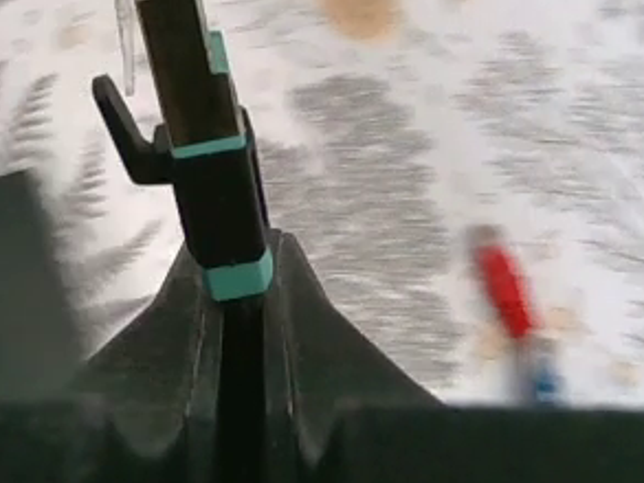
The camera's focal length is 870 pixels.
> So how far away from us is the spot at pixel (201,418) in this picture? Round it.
0.08 m.
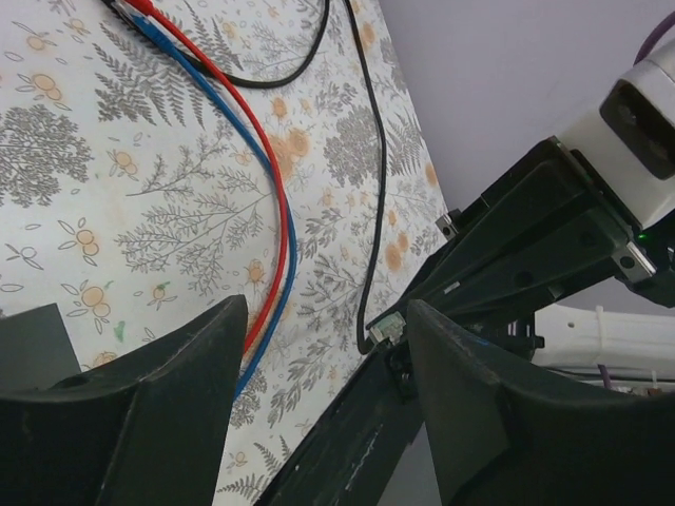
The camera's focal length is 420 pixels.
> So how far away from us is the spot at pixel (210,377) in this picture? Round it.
0.10 m.
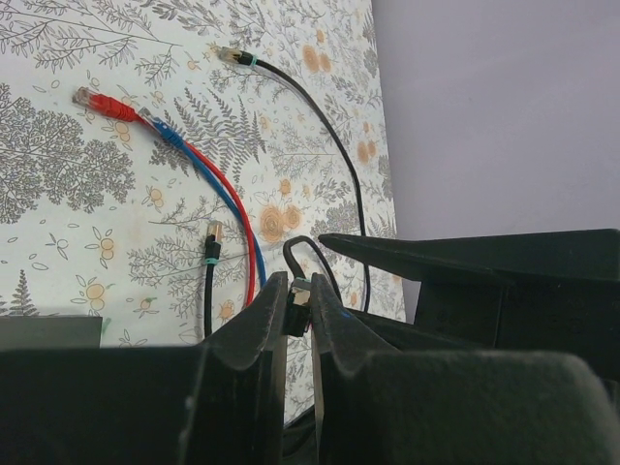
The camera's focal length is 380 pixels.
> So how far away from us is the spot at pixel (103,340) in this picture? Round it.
0.28 m.
